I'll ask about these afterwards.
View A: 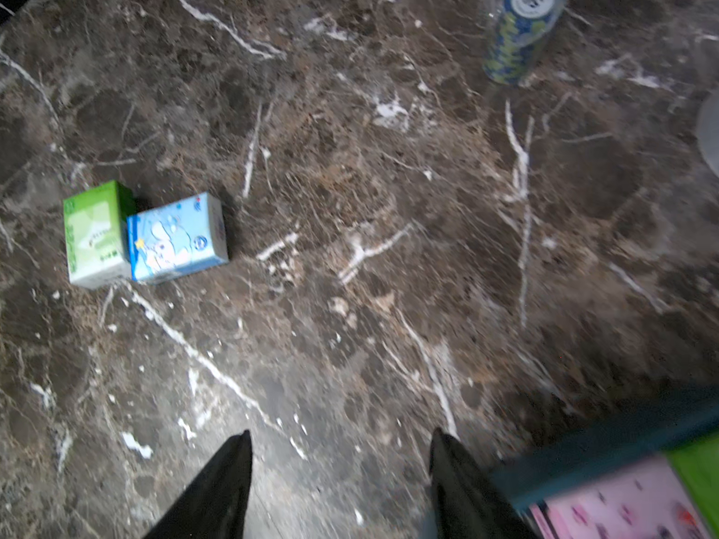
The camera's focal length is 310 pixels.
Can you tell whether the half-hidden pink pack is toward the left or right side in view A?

right

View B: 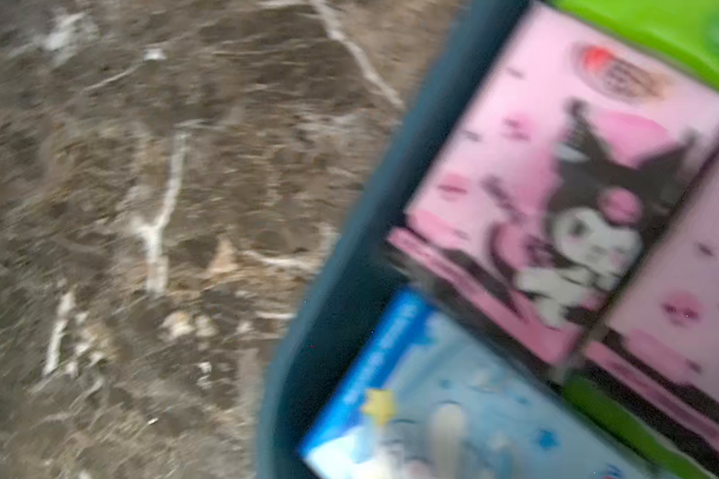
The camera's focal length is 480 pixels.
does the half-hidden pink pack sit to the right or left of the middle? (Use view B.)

right

